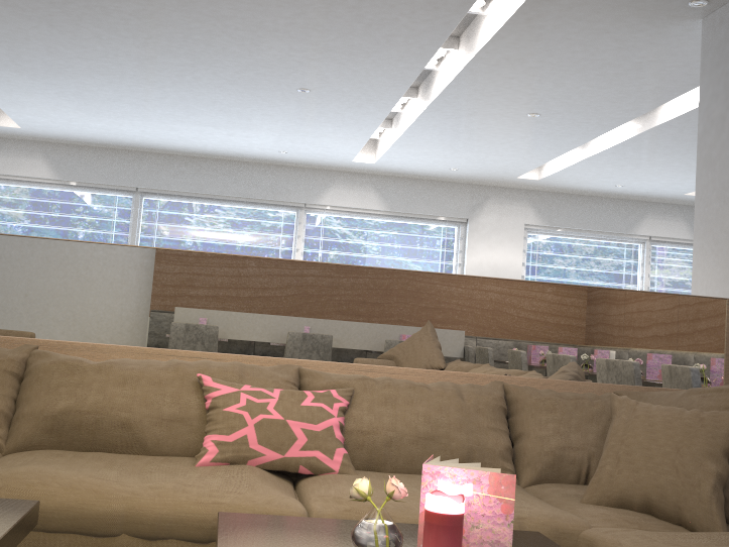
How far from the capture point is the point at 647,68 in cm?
539

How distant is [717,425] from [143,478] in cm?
144

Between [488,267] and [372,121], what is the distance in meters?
3.04

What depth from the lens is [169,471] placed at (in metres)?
2.28

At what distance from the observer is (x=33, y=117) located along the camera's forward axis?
26.0ft

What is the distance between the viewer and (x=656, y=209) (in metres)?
10.0

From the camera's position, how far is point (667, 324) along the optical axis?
3.10 m

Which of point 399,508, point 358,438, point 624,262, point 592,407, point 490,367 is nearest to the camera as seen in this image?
point 399,508

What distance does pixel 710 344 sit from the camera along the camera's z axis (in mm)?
3117

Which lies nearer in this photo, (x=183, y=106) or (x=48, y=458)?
(x=48, y=458)

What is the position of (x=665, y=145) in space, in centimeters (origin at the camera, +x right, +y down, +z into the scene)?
(244, -104, 734)

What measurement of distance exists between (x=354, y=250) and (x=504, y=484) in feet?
26.8

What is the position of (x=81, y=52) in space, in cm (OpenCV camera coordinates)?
(-190, -148, 584)

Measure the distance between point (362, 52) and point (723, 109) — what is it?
7.04ft

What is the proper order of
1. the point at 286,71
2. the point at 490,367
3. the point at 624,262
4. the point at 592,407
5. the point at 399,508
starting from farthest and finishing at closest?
the point at 624,262
the point at 286,71
the point at 490,367
the point at 592,407
the point at 399,508

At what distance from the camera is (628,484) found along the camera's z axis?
229 centimetres

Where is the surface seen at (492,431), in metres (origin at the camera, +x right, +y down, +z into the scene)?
(0.37, 0.46, 2.65)

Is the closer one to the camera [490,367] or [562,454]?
[562,454]

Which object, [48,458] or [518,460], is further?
[518,460]

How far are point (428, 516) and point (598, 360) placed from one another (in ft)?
5.76

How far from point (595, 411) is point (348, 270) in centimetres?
88

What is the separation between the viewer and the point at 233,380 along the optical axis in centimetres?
257

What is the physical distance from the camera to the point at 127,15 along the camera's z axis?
5043 millimetres
